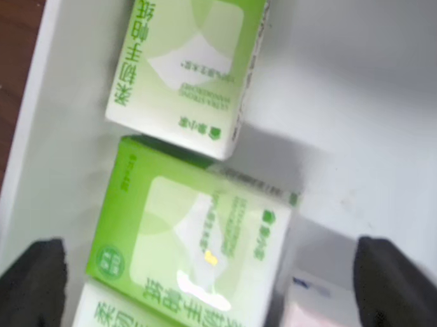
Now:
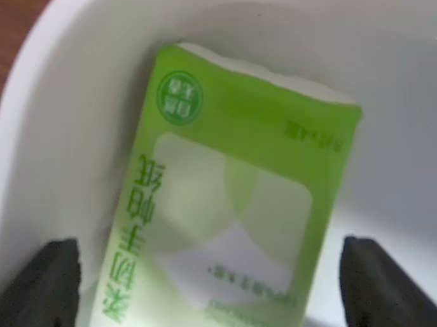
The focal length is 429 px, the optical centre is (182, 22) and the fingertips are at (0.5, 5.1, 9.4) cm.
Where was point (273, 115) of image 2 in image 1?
out of view
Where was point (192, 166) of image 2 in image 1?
[172, 2]
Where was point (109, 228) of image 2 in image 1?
[119, 51]
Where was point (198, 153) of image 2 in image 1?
out of view
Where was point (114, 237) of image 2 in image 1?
[123, 53]
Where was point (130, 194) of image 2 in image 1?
[133, 25]
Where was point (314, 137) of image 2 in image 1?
out of view
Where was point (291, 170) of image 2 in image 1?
out of view
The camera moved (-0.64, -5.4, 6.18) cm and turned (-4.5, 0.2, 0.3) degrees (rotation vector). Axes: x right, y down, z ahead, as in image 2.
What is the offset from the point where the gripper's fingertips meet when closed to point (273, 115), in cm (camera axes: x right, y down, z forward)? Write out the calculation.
Match in image 1: out of view, so can't triangulate
Estimated depth ~ 10.0 cm
Right of the camera ~ 2.1 cm
Down from the camera ~ 2.0 cm
From the fingertips = (right, down, depth) - fingertips = (2.1, 2.0, 10.0) - (0.5, 5.1, 9.4) = (1.6, -3.1, 0.6) cm
Would closing now pinch that exact spot? no
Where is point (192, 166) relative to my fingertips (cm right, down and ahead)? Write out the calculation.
Match in image 1: (172, 2)
Lens distortion: small
Without the rotation = (172, 2) rotated by (4.5, -0.2, -0.3) degrees = (170, -32)
Shift in y = -32 - 166 = -198 px
Pixels from centre = -32 - 22 = -54 px
Depth = (focal length * move down - pixels from centre * move ahead) / shift = (429 * (-5.4) - (-54) * 6.18) / (-198) = (-2316.6 - (-333.72)) / (-198) = -1982.88 / (-198) = 10.0 cm
Right of the camera ~ 0.2 cm
Down from the camera ~ 3.2 cm
From the fingertips = (right, down, depth) - fingertips = (0.2, 3.2, 10.0) - (0.5, 5.1, 9.4) = (-0.3, -1.9, 0.6) cm
Would closing now pinch that exact spot? maybe
